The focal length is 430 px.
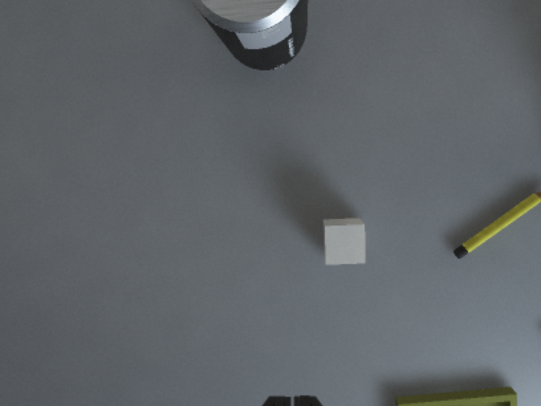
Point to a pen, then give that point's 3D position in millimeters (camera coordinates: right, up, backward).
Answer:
[500,223], at (189, -17, -343)

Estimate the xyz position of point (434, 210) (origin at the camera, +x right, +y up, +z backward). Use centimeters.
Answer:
(13.8, -0.7, -35.4)

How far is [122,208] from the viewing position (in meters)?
0.375

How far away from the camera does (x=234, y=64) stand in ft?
1.158

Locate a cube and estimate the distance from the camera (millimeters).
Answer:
(344, 242), 332 millimeters

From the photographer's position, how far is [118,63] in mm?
360

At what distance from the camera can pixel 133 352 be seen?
391mm

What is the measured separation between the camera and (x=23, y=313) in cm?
39.4

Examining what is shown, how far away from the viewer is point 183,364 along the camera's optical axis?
0.389 m

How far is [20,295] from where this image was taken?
15.44 inches

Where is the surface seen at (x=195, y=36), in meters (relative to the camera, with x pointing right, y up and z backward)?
(-0.058, 0.129, -0.353)

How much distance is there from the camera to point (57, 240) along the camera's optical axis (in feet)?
1.257
